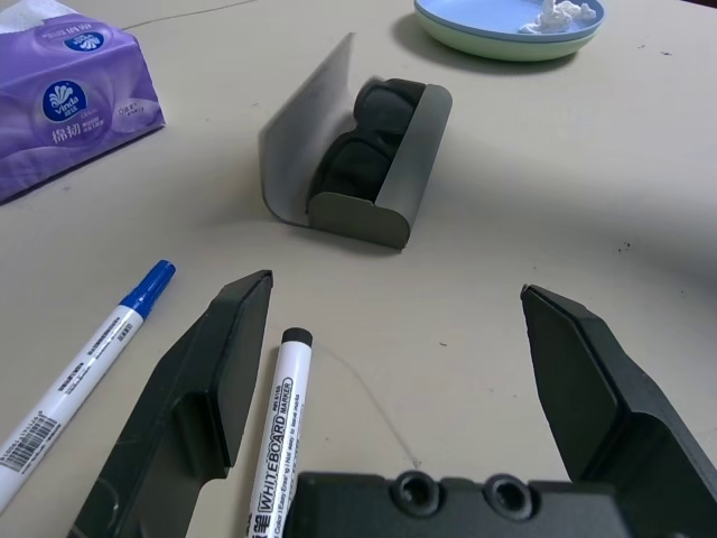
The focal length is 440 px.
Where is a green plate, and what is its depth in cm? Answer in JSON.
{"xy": [513, 50], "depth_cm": 41.0}
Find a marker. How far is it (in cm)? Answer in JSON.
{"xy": [36, 434], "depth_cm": 16.0}
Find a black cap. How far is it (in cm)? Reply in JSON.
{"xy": [292, 335], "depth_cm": 19.3}
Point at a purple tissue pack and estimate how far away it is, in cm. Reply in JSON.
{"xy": [78, 98], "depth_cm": 26.2}
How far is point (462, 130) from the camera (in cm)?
33.8
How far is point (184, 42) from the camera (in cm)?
42.3
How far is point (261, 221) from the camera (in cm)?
25.9
